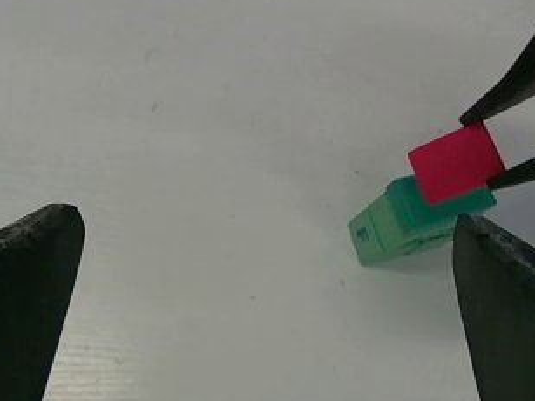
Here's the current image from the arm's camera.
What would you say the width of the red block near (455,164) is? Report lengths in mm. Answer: 41 millimeters
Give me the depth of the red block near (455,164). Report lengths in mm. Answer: 341 millimeters
